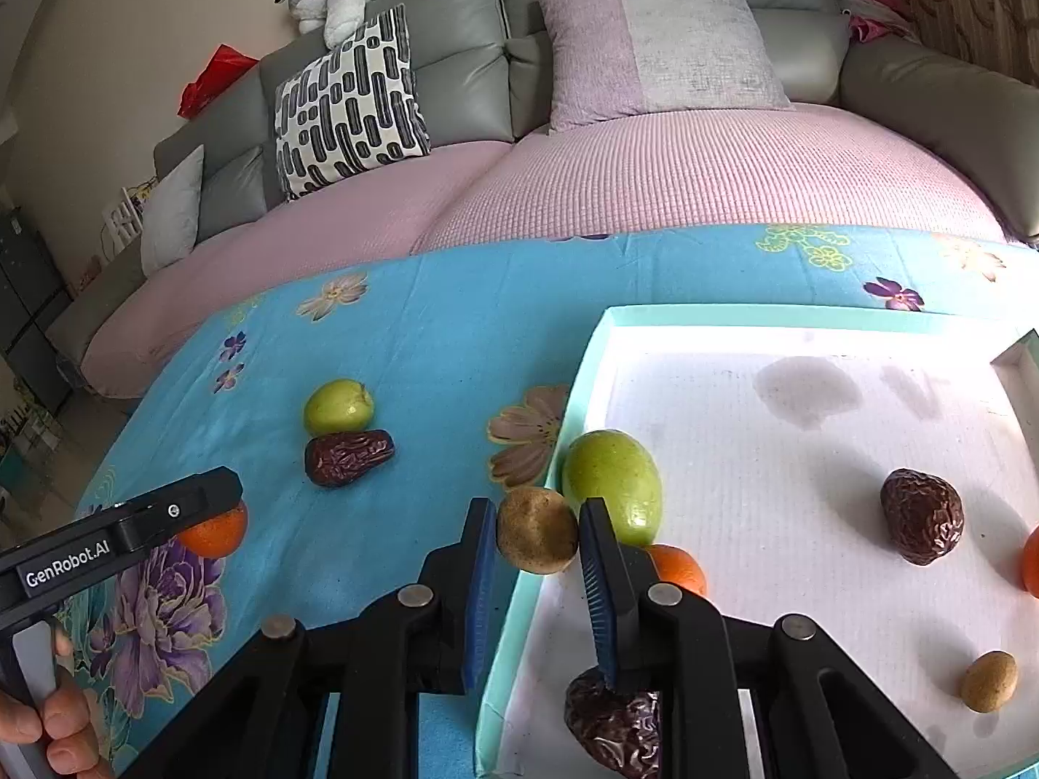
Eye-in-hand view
**Question:** Planning a pinch grasp: is the dark date located at (338, 459) narrower than the 6 cm finger gap? Write 1 for yes and 0 for no.
**Answer:** 1

**Question:** What distance separates the green fruit located at (609, 466) from the camera? Answer in cm. Roughly is fine.
**Answer:** 16 cm

**Question:** What's the distance from my viewpoint to the small brown round fruit located at (536, 518)? Answer in cm. Roughly is fine.
**Answer:** 12 cm

**Question:** Between the dark date located at (338, 459) and the tray, which is further from where the shot was taken?
**Answer:** the dark date

